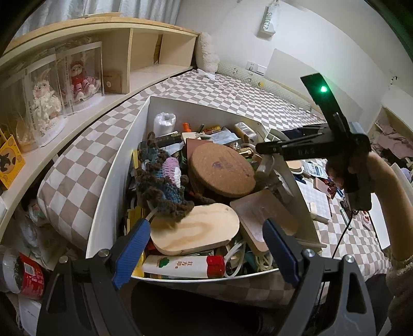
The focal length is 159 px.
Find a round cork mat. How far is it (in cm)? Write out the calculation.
Location: (222, 169)
Opposite edges: (192, 152), (253, 188)
Size in the image = sqrt((253 - 192)**2 + (188 - 152)**2) = 71 px
Real size ~ 9.4 cm
Depth = focal length * real size / size in the image = 159 * 9.4 / 71 = 21.1 cm
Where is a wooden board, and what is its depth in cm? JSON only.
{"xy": [196, 231], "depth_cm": 14.3}
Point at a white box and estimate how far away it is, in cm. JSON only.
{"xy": [114, 178], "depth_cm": 15.5}
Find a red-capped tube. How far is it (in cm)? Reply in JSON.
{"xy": [183, 266], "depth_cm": 12.4}
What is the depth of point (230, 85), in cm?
88.9
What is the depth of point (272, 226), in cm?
9.1
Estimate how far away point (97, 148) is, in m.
0.292
